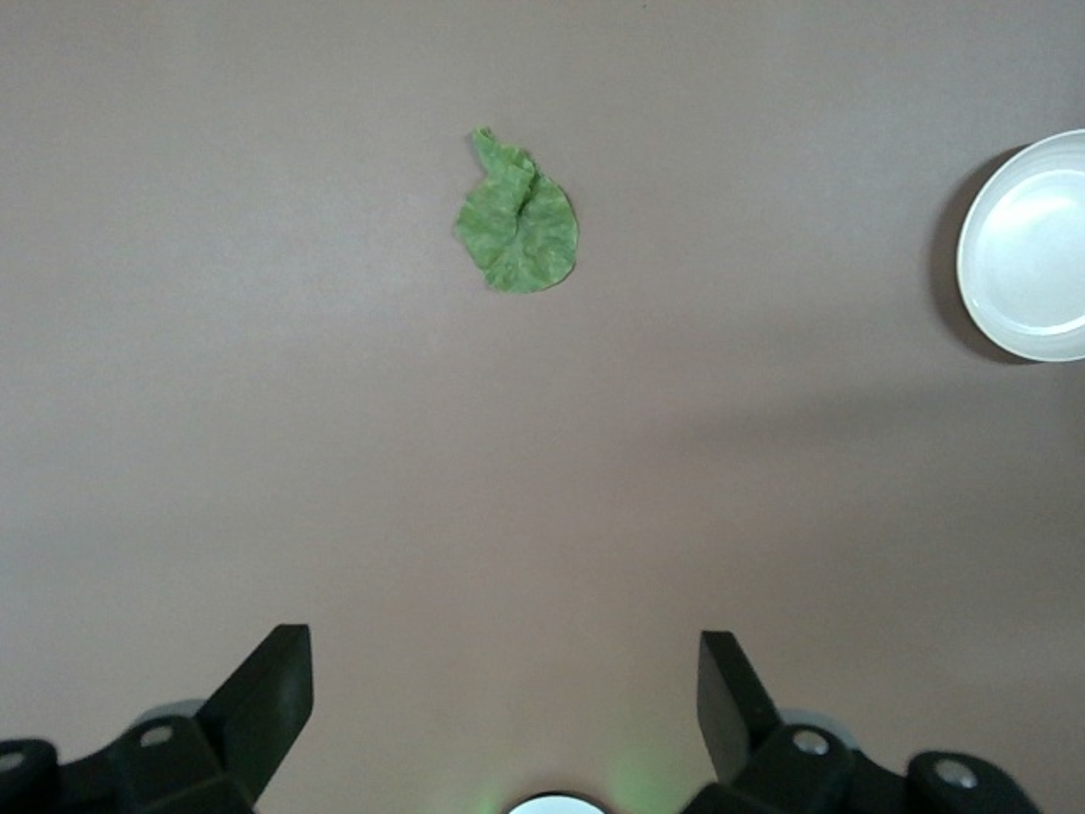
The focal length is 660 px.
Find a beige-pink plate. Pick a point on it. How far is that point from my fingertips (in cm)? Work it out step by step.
Where the fingertips would meet: pixel (506, 662), depth ≈ 16.4 cm
Beige-pink plate: pixel (1024, 250), depth ≈ 58.9 cm
Ahead = object depth − fingertip depth = 58.9 − 16.4 = 42.5 cm
Right of the fingertips ≈ 44.2 cm
Down from the fingertips ≈ -21.1 cm
Distance = √(ahead² + right² + down²) = √(42.5² + 44.2² + (-21.1)²) = 64.8 cm
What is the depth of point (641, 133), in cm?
58.6
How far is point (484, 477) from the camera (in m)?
0.654
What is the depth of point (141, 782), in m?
0.093
